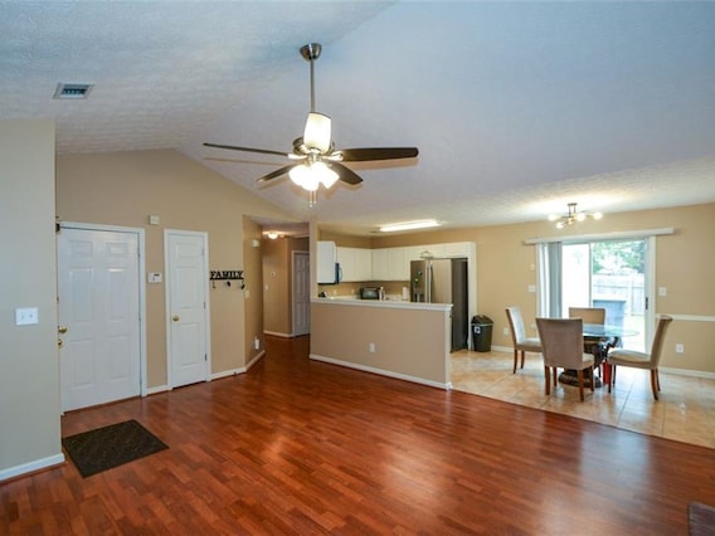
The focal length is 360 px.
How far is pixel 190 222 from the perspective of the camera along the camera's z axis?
4.85 metres

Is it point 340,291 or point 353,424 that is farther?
point 340,291

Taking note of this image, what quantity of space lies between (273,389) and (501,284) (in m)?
4.48

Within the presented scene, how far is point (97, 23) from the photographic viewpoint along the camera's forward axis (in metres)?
1.76

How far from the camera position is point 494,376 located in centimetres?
508

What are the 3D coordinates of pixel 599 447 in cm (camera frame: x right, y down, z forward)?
(202, 150, 304)

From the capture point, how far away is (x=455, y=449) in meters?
3.01

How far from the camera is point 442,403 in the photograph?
4097mm

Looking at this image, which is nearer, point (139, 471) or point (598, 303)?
point (139, 471)

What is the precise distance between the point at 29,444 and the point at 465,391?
422 centimetres

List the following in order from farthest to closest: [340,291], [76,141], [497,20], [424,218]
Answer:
[340,291] > [424,218] > [76,141] > [497,20]

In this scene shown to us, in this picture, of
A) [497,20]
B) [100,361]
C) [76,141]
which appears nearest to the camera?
[497,20]

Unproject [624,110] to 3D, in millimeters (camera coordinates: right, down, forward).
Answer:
(1958, -1158, 2673)

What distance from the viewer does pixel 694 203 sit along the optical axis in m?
4.89

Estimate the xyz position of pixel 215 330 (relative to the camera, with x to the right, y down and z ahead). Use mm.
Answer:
(-2030, 892, 5122)

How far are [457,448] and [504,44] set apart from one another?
3.03 meters

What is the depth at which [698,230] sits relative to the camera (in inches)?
196

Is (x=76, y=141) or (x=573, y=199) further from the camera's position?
(x=573, y=199)

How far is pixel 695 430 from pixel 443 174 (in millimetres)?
3361

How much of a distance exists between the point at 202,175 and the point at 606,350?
579 centimetres

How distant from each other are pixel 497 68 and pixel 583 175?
1648 millimetres

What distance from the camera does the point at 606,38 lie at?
7.07 ft

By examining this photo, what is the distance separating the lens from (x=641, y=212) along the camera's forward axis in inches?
212
